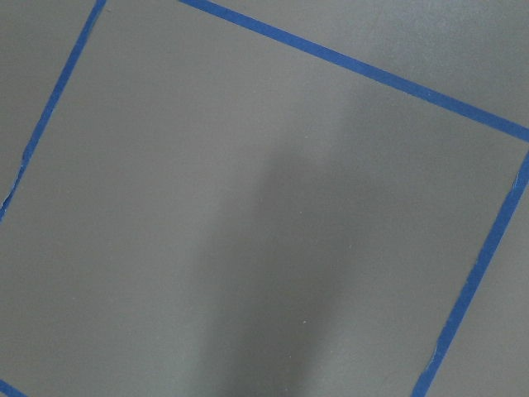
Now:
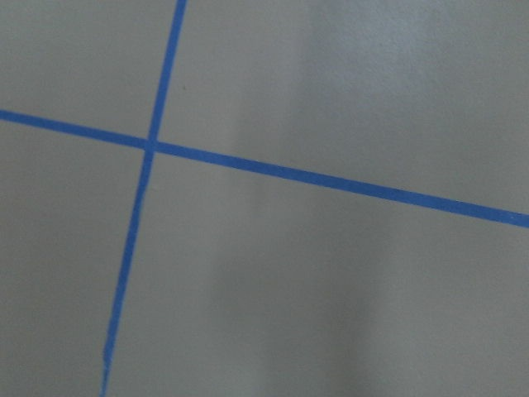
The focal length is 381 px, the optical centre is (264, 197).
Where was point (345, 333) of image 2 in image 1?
[253, 176]
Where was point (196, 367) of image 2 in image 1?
[109, 184]
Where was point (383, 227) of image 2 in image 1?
[311, 85]
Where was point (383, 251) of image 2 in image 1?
[306, 106]
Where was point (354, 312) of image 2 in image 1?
[265, 158]
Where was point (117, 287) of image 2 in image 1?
[54, 98]
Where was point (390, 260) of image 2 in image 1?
[309, 117]
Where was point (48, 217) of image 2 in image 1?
[4, 21]
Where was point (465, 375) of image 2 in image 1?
[351, 232]
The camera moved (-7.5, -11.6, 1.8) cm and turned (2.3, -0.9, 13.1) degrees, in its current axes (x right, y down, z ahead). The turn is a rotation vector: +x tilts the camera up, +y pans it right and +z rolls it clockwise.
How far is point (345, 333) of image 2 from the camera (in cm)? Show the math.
Same point in image 1: (253, 176)
Lens distortion: small
Without the rotation = (253, 176) rotated by (-2.3, 0.9, -13.1) degrees = (256, 194)
Disparity in y = 194 - 333 = -139 px
Pixels from centre = 194 - 197 = -3 px
Depth = (focal length · move down - pixels from centre · move ahead) / disparity = (381 · (-11.6) - (-3) · 1.8) / (-139) = (-4419.6 - (-5.4)) / (-139) = -4414.2 / (-139) = 31.8 cm
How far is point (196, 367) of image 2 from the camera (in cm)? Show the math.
Same point in image 1: (109, 184)
Lens distortion: small
Without the rotation = (109, 184) rotated by (-2.3, 0.9, -13.1) degrees = (119, 234)
Disparity in y = 234 - 367 = -133 px
Pixels from centre = 234 - 197 = 37 px
Depth = (focal length · move down - pixels from centre · move ahead) / disparity = (381 · (-11.6) - 37 · 1.8) / (-133) = (-4419.6 - 66.6) / (-133) = -4486.2 / (-133) = 33.7 cm
